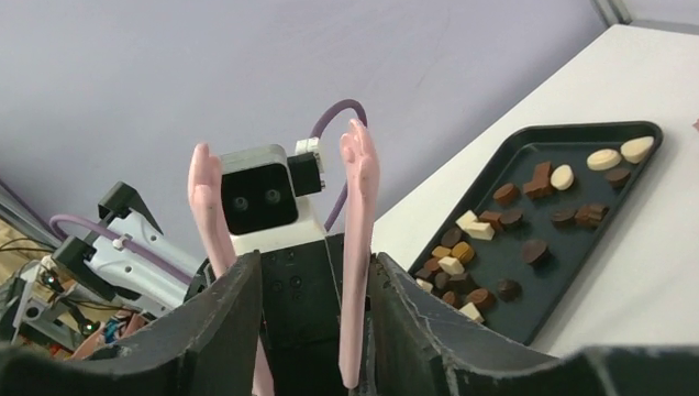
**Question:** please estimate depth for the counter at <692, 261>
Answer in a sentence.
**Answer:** The z-distance from the camera to the counter at <692, 261> is 0.468 m.

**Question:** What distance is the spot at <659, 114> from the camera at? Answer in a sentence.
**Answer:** The estimated depth of the spot at <659, 114> from the camera is 0.622 m.

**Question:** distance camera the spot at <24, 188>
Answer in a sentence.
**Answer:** The scene depth at the spot at <24, 188> is 0.824 m.

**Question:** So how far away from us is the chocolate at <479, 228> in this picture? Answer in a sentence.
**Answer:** From where the picture was taken, the chocolate at <479, 228> is about 0.674 m away.

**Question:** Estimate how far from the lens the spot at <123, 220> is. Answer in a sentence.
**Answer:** Relative to the camera, the spot at <123, 220> sits at a depth of 0.421 m.

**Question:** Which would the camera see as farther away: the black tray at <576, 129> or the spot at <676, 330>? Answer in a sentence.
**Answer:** Comparing the black tray at <576, 129> with the spot at <676, 330>, the object at greater depth is the black tray at <576, 129>.

